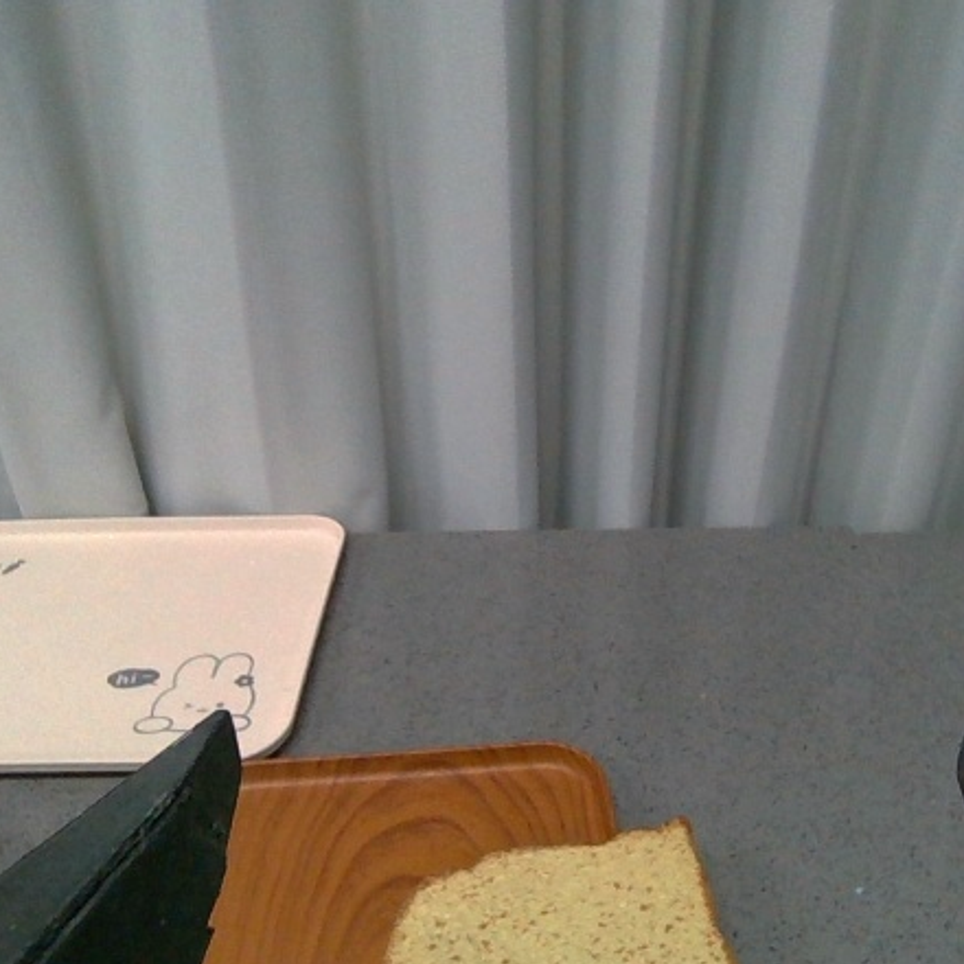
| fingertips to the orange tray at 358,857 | 36 centimeters |
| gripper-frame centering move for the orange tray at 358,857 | 8 centimeters left and 28 centimeters down |
